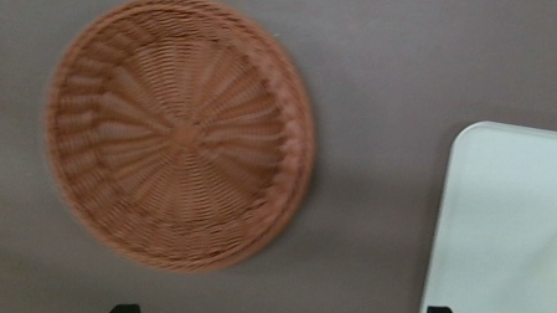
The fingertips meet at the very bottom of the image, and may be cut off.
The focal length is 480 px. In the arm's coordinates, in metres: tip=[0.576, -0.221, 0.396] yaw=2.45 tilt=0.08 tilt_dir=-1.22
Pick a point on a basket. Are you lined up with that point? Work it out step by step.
Basket: at (180, 126)
Going straight down, the gripper lands at: (334, 158)
Error right in the image: about -0.173 m
Error up in the image: about 0.040 m
Image right, in the arm's axes = (cos(yaw), sin(yaw)) = (cos(2.45), sin(2.45)) = (-0.770, 0.638)
Image up, in the arm's axes = (-sin(yaw), cos(yaw)) = (-0.638, -0.770)
Move = error right * image right + error up * image up = -0.173 * (-0.770, 0.638) + 0.040 * (-0.638, -0.770) = (0.108, -0.141) m
New position = tip + move = (0.576, -0.221) + (0.108, -0.141) = (0.684, -0.362) m
Distance to move = sqrt(0.108^2 + (-0.141)^2) = 0.178 m
Lined up (within 0.02 m)? 0.178 >= 0.02, so no
